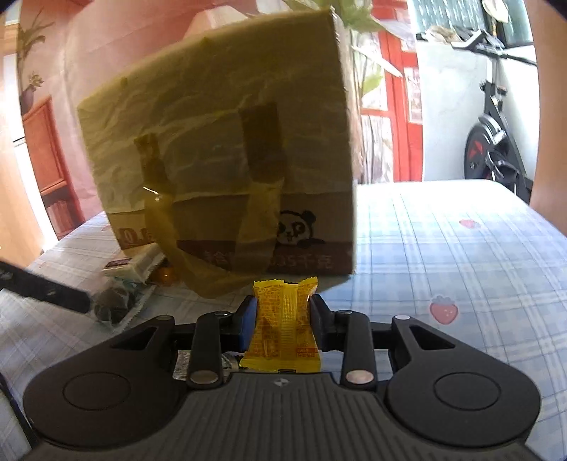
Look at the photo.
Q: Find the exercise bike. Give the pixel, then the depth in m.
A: (496, 142), 0.816 m
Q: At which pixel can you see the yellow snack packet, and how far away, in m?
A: (282, 330), 0.123 m
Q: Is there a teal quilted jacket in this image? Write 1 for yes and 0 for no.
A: 0
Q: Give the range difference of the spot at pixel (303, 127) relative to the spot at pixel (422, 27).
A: -0.854 m.
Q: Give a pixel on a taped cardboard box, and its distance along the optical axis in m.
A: (220, 149), 0.197 m
